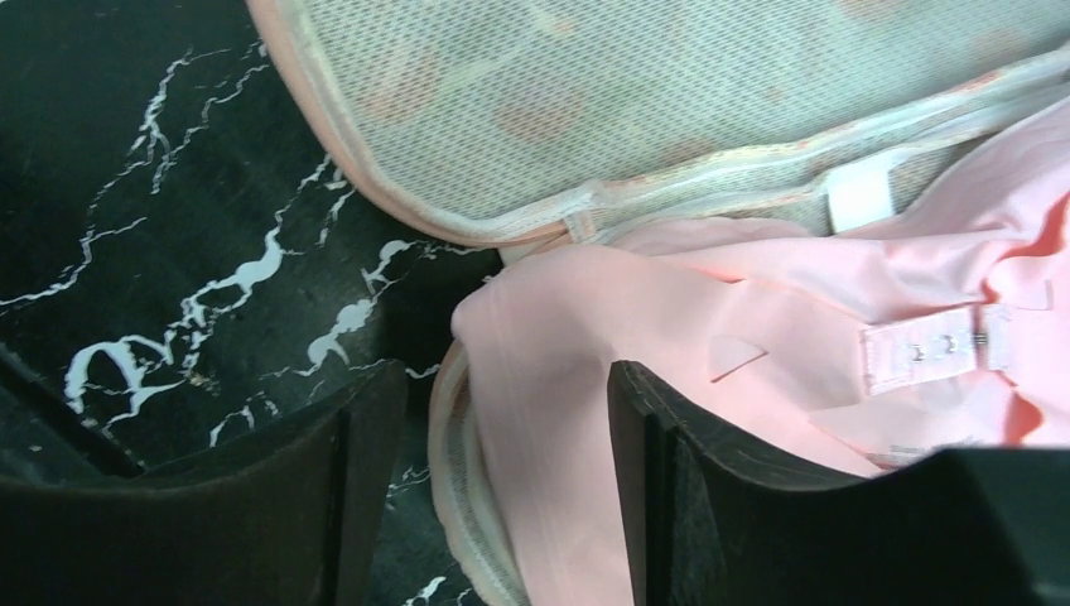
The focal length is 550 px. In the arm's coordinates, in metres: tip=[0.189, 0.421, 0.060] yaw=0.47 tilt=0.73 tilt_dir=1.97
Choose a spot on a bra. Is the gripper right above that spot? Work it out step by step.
Bra: at (867, 341)
Going straight down, the gripper lands at: (504, 361)
Offset right in the image ≈ 0.107 m
Offset up in the image ≈ 0.006 m
Image right, in the arm's axes = (cos(yaw), sin(yaw)) = (cos(0.47), sin(0.47)) = (0.892, 0.453)
Image up, in the arm's axes = (-sin(yaw), cos(yaw)) = (-0.453, 0.892)
Move = offset right * image right + offset up * image up = 0.107 * (0.892, 0.453) + 0.006 * (-0.453, 0.892) = (0.093, 0.054) m
Target = tip + move = (0.189, 0.421) + (0.093, 0.054) = (0.282, 0.475) m
Length of the move = sqrt(0.093^2 + 0.054^2) = 0.108 m
Lined up (within 0.02 m)? 0.108 >= 0.02, so no
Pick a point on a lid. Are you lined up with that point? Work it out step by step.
Lid: at (529, 120)
Going straight down, the gripper lands at: (504, 361)
Offset right in the image ≈ 0.009 m
Offset up in the image ≈ 0.074 m
Image right, in the arm's axes = (cos(yaw), sin(yaw)) = (cos(0.47), sin(0.47)) = (0.892, 0.453)
Image up, in the arm's axes = (-sin(yaw), cos(yaw)) = (-0.453, 0.892)
Move = offset right * image right + offset up * image up = 0.009 * (0.892, 0.453) + 0.074 * (-0.453, 0.892) = (-0.025, 0.070) m
Target = tip + move = (0.189, 0.421) + (-0.025, 0.070) = (0.164, 0.491) m
Length of the move = sqrt((-0.025)^2 + 0.070^2) = 0.074 m
Lined up (within 0.02 m)? 0.074 >= 0.02, so no
